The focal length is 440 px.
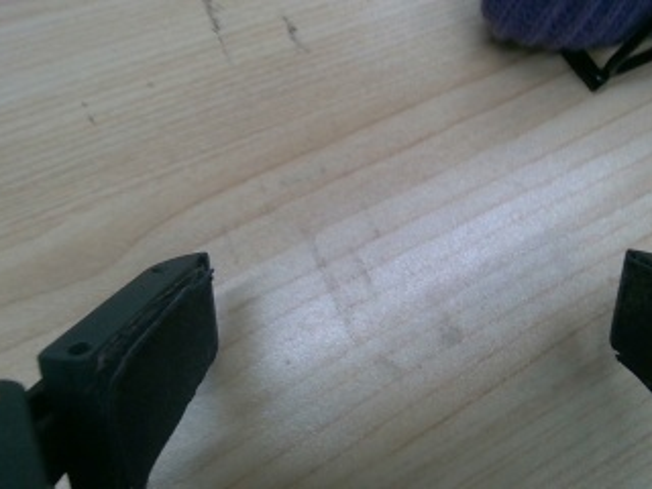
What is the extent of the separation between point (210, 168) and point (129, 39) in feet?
0.178

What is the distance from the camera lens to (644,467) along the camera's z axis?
0.091 m

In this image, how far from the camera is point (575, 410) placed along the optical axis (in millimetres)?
97

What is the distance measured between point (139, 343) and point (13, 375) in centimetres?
6.6

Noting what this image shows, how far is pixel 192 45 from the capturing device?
14.0 centimetres

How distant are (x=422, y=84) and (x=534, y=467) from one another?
0.105 m

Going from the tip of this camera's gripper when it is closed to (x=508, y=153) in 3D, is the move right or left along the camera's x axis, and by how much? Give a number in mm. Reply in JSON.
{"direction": "right", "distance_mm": 31}

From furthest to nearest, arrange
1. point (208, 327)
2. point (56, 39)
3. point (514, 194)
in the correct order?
point (56, 39) → point (514, 194) → point (208, 327)

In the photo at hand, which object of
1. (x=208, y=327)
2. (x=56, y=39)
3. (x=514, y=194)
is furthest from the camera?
(x=56, y=39)

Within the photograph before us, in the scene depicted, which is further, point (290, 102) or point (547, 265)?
point (290, 102)

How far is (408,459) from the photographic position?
97 mm

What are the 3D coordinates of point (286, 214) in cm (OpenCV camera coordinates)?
(-1.0, -0.8, 11.9)

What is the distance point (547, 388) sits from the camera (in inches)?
3.91

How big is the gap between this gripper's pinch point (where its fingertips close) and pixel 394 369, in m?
0.024

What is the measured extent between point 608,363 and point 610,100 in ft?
0.252

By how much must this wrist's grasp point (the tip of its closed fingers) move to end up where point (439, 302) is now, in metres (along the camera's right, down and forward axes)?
(0.008, 0.007, -0.004)

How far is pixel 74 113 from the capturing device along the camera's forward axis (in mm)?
135

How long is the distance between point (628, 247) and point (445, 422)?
0.066 meters

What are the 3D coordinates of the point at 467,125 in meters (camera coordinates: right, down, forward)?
(0.041, -0.034, 0.124)

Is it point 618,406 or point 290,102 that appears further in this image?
point 290,102

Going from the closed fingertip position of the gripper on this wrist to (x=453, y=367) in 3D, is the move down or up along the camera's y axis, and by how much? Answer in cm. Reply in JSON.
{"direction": "down", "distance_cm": 2.2}

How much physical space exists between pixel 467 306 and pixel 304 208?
0.162ft

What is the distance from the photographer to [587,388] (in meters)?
0.098

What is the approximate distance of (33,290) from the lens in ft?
0.388

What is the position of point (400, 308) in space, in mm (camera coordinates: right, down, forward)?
(19, 16, 109)

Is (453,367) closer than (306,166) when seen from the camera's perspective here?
Yes

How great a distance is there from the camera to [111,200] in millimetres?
125
